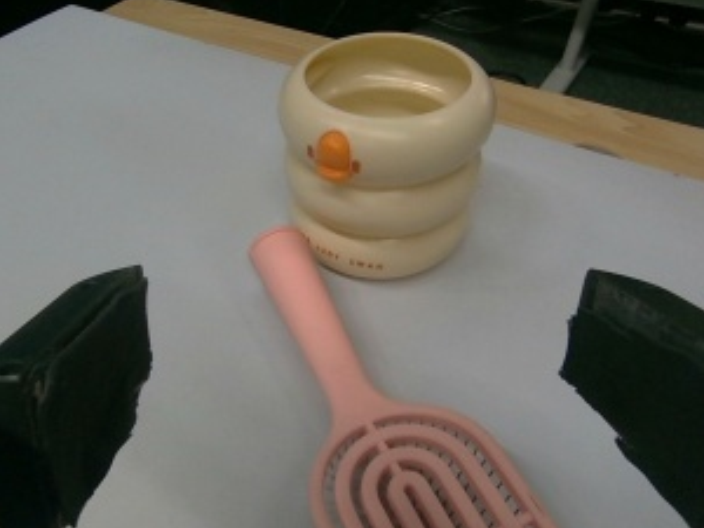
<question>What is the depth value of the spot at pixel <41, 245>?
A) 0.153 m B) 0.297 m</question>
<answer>B</answer>
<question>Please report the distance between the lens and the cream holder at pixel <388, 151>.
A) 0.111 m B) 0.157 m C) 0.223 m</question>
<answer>C</answer>
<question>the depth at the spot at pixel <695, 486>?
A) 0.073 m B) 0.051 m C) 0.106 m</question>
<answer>A</answer>
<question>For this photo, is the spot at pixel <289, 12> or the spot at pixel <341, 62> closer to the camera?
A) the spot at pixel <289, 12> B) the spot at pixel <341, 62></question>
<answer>B</answer>
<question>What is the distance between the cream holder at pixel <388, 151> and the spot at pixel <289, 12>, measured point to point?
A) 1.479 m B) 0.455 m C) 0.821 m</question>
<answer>A</answer>
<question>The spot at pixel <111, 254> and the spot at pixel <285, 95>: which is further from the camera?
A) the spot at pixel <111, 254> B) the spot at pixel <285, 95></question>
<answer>A</answer>
